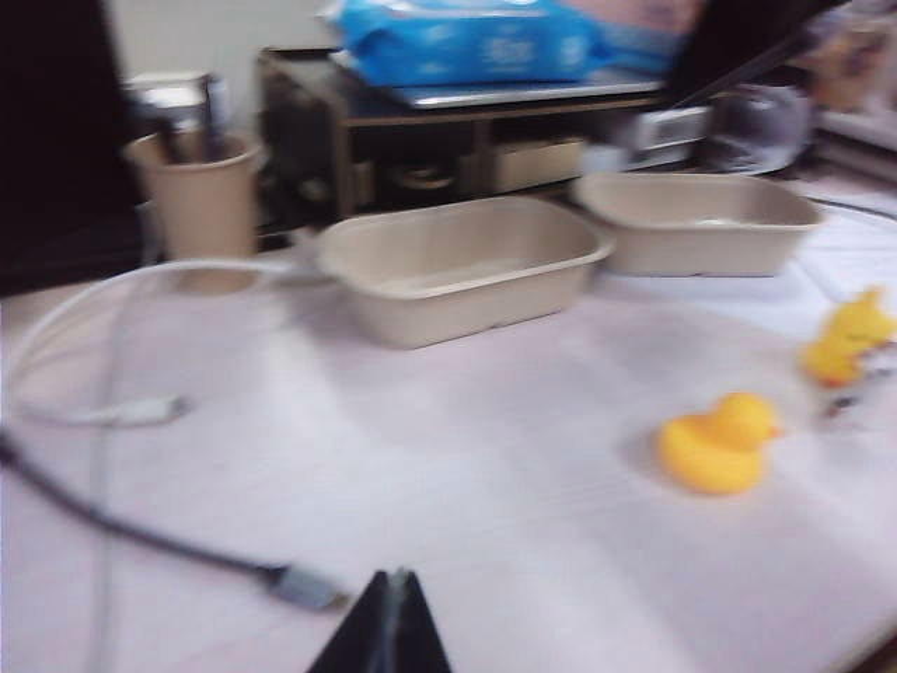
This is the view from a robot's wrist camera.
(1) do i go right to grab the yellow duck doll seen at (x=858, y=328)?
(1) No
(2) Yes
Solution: (2) Yes
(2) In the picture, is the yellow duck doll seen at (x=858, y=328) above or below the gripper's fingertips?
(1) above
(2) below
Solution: (1) above
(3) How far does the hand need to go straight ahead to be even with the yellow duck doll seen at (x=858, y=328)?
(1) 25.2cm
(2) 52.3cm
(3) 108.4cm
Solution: (1) 25.2cm
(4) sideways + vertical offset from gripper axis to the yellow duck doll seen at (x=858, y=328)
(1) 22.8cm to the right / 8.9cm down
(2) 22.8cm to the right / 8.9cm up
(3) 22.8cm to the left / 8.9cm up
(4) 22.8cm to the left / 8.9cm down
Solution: (1) 22.8cm to the right / 8.9cm down
